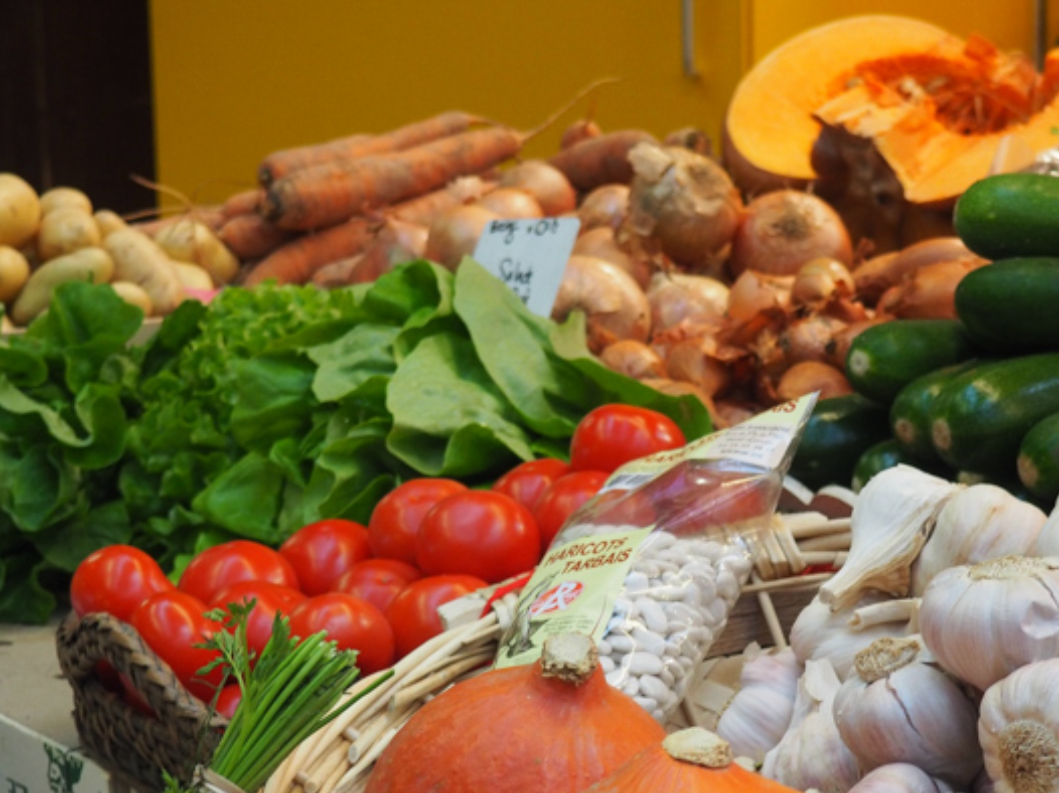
The onion @ [788, 234] has a depth from the camera of one hundred thirty centimetres.
The onion @ [788, 234] is approximately six centimetres in width.
The real width of the carrot @ [383, 178] is roughly three centimetres.
